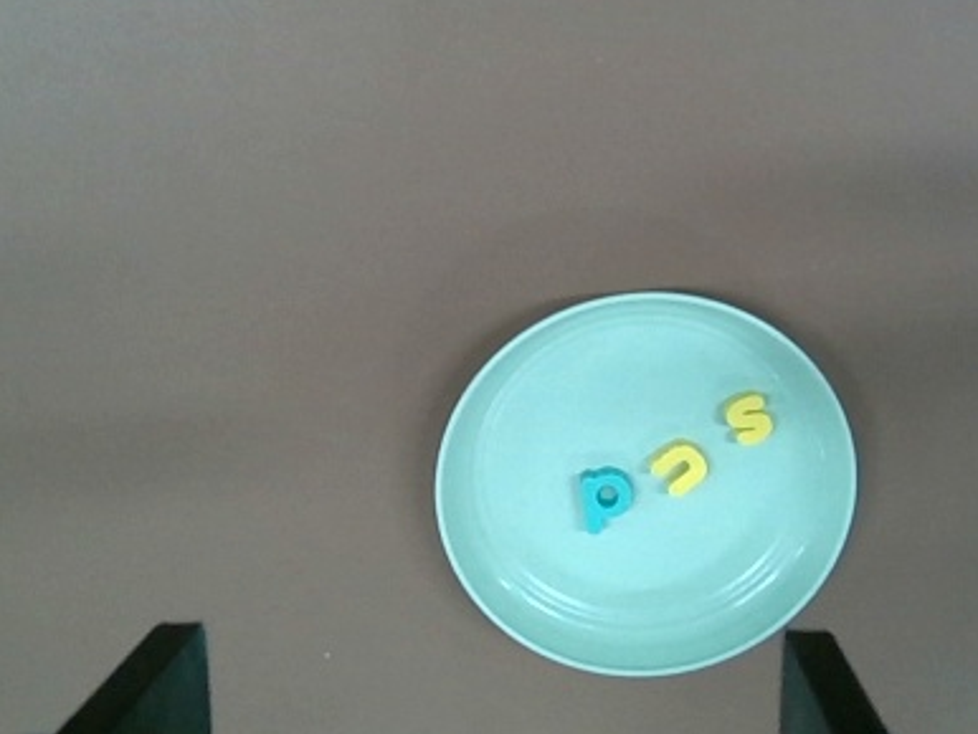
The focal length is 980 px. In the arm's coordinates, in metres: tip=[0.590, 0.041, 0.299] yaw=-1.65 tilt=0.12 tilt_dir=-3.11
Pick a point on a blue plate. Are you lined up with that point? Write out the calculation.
Blue plate: pixel (616, 575)
Spot straight below the gripper: (529, 272)
Error right in the picture ~ 0.041 m
Error up in the picture ~ -0.157 m
Picture right, in the arm's axes = (cos(yaw), sin(yaw)) = (cos(-1.65), sin(-1.65)) = (-0.079, -0.997)
Picture up, in the arm's axes = (-sin(yaw), cos(yaw)) = (0.997, -0.079)
Move = error right * picture right + error up * picture up = 0.041 * (-0.079, -0.997) + (-0.157) * (0.997, -0.079) = (-0.160, -0.028) m
Target = tip + move = (0.590, 0.041) + (-0.160, -0.028) = (0.430, 0.013) m
Distance to move = sqrt((-0.160)**2 + (-0.028)**2) = 0.162 m
Lined up (within 0.02 m)? 0.162 >= 0.02, so no
